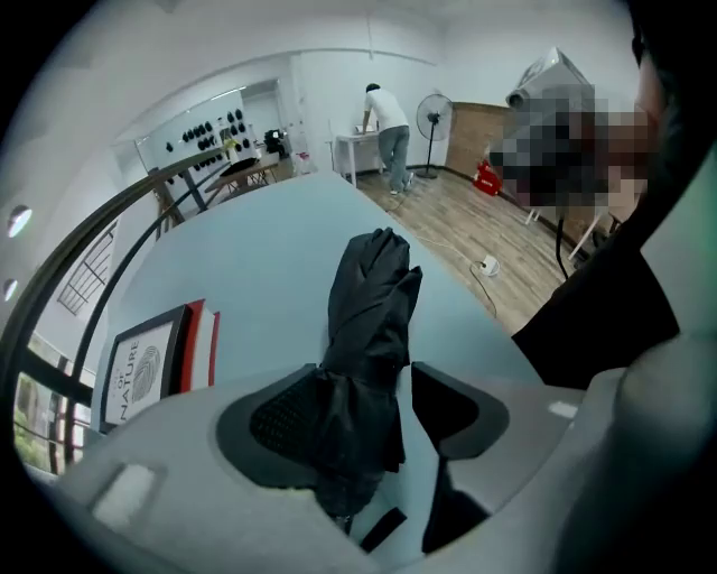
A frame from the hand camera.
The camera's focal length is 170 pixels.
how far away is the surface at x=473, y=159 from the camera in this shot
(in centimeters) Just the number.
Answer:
253.3
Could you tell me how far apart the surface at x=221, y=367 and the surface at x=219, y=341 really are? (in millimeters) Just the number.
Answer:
37
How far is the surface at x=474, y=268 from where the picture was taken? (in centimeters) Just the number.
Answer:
131.9
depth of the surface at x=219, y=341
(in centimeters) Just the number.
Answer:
17.3
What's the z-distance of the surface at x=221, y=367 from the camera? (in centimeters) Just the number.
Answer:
15.1
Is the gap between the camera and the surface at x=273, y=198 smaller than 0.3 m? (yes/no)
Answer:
No.
